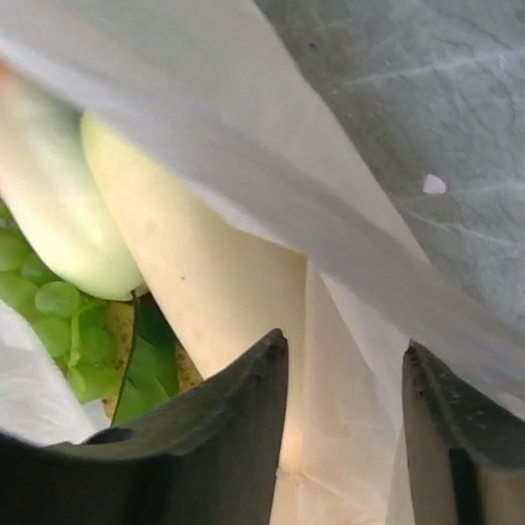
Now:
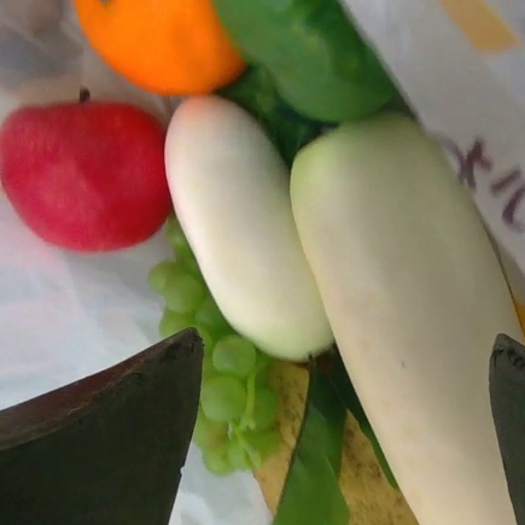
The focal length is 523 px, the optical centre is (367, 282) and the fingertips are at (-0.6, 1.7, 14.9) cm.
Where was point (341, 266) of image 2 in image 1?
[130, 204]
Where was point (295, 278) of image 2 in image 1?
[101, 223]
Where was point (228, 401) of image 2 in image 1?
[55, 338]
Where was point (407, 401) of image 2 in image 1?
[192, 309]
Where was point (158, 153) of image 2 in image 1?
out of view
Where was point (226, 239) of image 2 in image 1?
[35, 191]
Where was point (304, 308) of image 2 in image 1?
[116, 250]
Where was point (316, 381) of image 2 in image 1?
[142, 316]
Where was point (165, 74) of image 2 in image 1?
out of view
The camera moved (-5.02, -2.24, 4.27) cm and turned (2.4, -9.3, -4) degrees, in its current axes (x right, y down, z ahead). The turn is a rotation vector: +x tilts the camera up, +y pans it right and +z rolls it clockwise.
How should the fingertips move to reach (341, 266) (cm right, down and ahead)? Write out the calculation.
In image 1: (130, 204)
Lens distortion: small
With the camera's turn undone = (130, 204) rotated by (-2.4, 9.3, 4) degrees = (232, 218)
Shift in x = 232 − 341 = -109 px
Pixels from centre = 232 − 367 = -135 px
Depth = (focal length × move right − pixels from centre × move ahead) ÷ shift = (523 × (-5.02) − (-135) × 4.27) ÷ (-109) = (-2625.46 − (-576.45)) ÷ (-109) = -2049.01 ÷ (-109) = 18.8 cm
Right of the camera = (x − centre x) × depth ÷ focal length = (341 − 367) × 18.8 ÷ 523 = -0.9 cm
Down from the camera = (y − centre y) × depth ÷ focal length = (266 − 282) × 18.8 ÷ 523 = -0.6 cm
From the fingertips = (right, down, depth) − fingertips = (-0.9, -0.6, 18.8) − (-0.6, 1.7, 14.9) = (-0.3, -2.3, 3.9) cm
Would the fingertips close on that exact spot? no
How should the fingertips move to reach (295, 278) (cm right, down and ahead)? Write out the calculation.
In image 1: (101, 223)
Lens distortion: small
With the camera's turn undone = (101, 223) rotated by (-2.4, 9.3, 4) degrees = (205, 234)
Shift in x = 205 − 295 = -90 px
Pixels from centre = 205 − 367 = -162 px
Depth = (focal length × move right − pixels from centre × move ahead) ÷ shift = (523 × (-5.02) − (-162) × 4.27) ÷ (-90) = (-2625.46 − (-691.74)) ÷ (-90) = -1933.72 ÷ (-90) = 21.5 cm
Right of the camera = (x − centre x) × depth ÷ focal length = (295 − 367) × 21.5 ÷ 523 = -3.0 cm
Down from the camera = (y − centre y) × depth ÷ focal length = (278 − 282) × 21.5 ÷ 523 = -0.2 cm
From the fingertips = (right, down, depth) − fingertips = (-3.0, -0.2, 21.5) − (-0.6, 1.7, 14.9) = (-2.4, -1.9, 6.6) cm
Would the fingertips close on that exact spot? no
